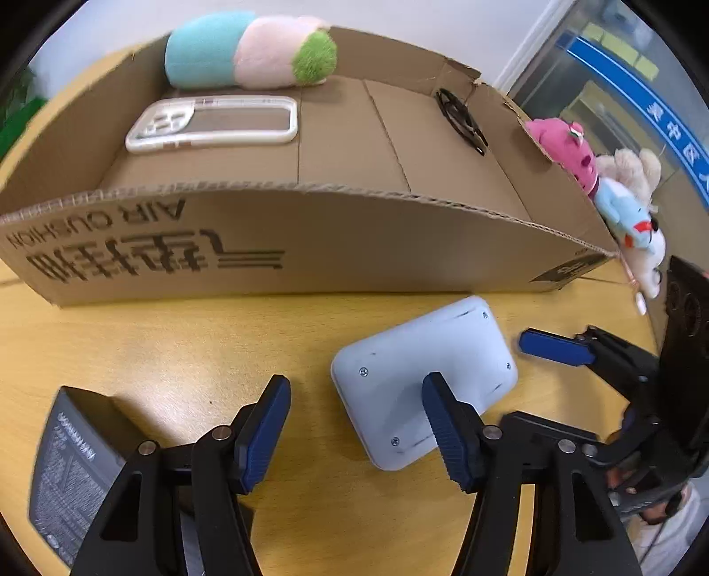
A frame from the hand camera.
### i need the depth for the spot at [347, 446]
Give it in inches.
about 4.9 in

### What is the depth value of the spot at [172, 408] (inches)?
about 4.2 in

### distance camera the spot at [503, 351]
Give it in inches.
about 5.7 in

### Compared with the spot at [514, 193], is the spot at [547, 468] closer to the camera? Yes or no?
yes

### I'm wondering how far the spot at [347, 446] is from the spot at [547, 468]. Give it in inches.
about 3.8 in

### Compute the norm of the vector from the spot at [542, 163] to the spot at [503, 351]. Give it in inches.
about 9.6 in

### Give me the direct distance from the spot at [514, 193] to the spot at [349, 327]. Give it in inches.
about 10.6 in

### How far back from the lens is the spot at [349, 327] (inches)?
about 5.9 in

